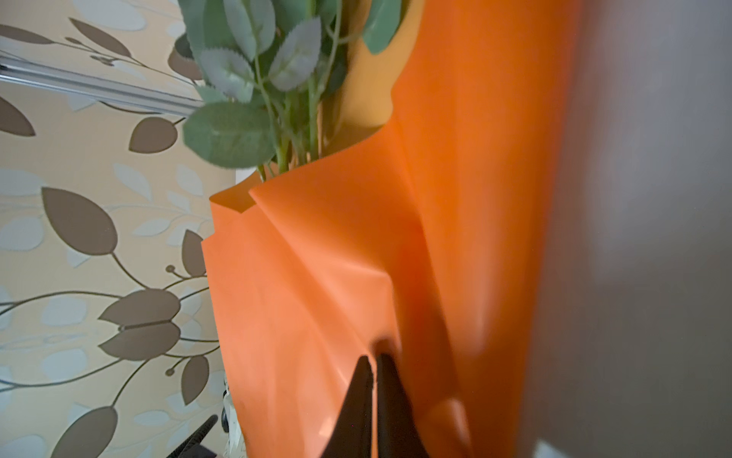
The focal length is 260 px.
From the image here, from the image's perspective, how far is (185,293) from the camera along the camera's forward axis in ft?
2.064

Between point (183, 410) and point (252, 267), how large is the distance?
734 mm

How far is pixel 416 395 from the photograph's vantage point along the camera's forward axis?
0.261 feet

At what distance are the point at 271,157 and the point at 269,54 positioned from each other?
4.2 centimetres

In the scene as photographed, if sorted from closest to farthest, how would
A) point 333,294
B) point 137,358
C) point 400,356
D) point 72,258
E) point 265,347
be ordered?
point 400,356, point 333,294, point 265,347, point 72,258, point 137,358

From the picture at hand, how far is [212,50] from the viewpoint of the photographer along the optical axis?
11.5cm

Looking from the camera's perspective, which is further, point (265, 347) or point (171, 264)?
point (171, 264)

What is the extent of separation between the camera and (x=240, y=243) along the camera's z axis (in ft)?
0.578

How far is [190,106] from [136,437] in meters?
0.729

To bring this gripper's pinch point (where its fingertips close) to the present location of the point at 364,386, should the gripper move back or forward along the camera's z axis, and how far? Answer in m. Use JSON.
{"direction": "back", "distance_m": 0.019}

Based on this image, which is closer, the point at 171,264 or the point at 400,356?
the point at 400,356

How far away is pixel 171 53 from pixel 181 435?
0.800 meters

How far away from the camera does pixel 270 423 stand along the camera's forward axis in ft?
0.637

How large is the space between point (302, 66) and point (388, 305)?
100 mm

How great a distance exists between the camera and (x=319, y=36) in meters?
0.108

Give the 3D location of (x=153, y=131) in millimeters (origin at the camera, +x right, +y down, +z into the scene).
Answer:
(-505, -197, 585)

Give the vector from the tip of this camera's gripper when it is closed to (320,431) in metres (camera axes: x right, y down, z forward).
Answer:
(-0.029, 0.058, 0.048)

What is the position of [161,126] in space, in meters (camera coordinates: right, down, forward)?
(-0.494, -0.209, 0.592)

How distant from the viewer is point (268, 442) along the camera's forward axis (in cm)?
19.9

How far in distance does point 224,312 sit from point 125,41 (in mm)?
454

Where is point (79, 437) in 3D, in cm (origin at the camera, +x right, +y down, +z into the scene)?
(-62.0, 42.2, 54.0)

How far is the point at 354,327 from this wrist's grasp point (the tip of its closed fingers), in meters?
0.017

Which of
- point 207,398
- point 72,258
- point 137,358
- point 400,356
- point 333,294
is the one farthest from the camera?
point 207,398

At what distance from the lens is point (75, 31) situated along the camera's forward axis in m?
0.374

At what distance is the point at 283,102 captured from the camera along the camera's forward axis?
0.122m

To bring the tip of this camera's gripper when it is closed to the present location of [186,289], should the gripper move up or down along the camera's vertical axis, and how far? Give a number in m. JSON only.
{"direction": "down", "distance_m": 0.102}
